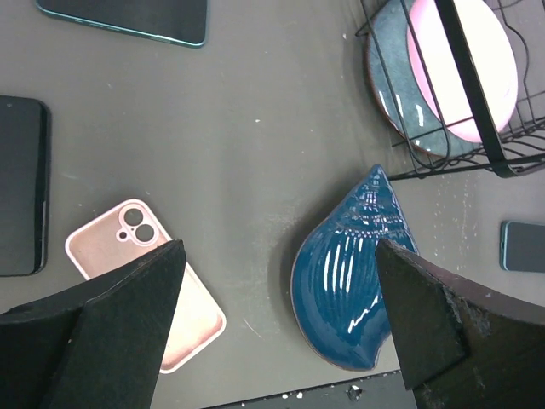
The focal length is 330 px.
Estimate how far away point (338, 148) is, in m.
0.39
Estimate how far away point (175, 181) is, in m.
0.32
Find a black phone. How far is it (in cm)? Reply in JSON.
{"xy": [25, 118], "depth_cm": 27.7}
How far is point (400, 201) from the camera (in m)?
0.41
